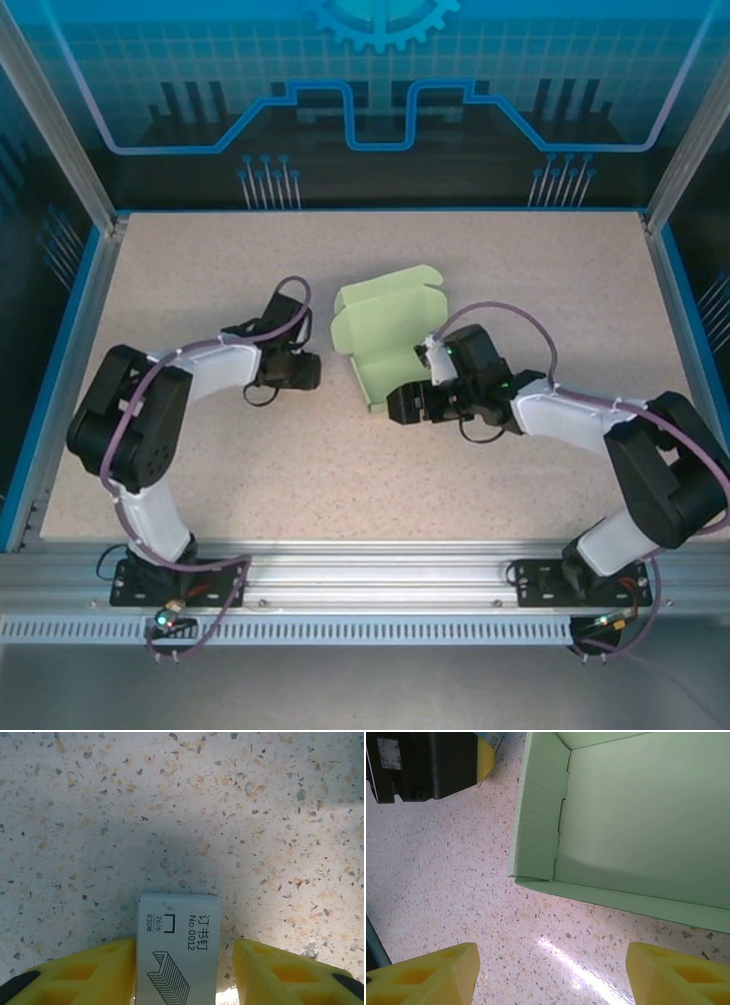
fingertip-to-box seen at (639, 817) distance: 4 inches
